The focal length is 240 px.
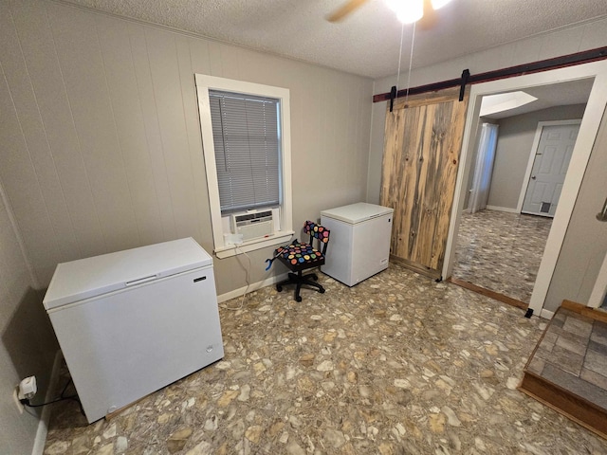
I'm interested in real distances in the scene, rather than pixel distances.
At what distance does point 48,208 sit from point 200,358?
139 centimetres

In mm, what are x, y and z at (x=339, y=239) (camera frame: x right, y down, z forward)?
(392, 131, 2693)

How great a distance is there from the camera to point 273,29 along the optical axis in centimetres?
177

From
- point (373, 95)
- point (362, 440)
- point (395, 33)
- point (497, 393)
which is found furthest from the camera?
point (373, 95)

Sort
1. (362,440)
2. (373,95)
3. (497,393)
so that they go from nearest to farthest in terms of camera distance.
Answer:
(362,440) → (497,393) → (373,95)

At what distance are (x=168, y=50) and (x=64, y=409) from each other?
2.43 m

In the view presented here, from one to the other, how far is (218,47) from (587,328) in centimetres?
357

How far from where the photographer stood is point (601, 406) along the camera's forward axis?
4.25ft

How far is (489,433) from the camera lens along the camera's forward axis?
1307mm

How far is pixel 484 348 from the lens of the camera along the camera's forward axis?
1.86 metres

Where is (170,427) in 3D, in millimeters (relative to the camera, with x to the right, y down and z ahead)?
(-739, 1113, 1356)

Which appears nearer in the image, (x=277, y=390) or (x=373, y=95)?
(x=277, y=390)

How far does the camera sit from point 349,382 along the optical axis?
161 centimetres

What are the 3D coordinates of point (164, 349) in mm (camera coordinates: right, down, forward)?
(-854, 749, 1503)

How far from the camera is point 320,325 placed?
84.1 inches

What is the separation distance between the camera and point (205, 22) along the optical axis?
1662 mm

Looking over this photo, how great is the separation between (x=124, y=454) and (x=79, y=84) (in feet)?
6.94

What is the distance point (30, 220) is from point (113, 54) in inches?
46.6

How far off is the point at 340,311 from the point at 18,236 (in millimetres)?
2372

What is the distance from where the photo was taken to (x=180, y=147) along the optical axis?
1950 mm

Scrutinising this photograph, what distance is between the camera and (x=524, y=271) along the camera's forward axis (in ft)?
9.96

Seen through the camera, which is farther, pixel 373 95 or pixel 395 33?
pixel 373 95

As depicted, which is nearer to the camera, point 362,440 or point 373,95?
point 362,440
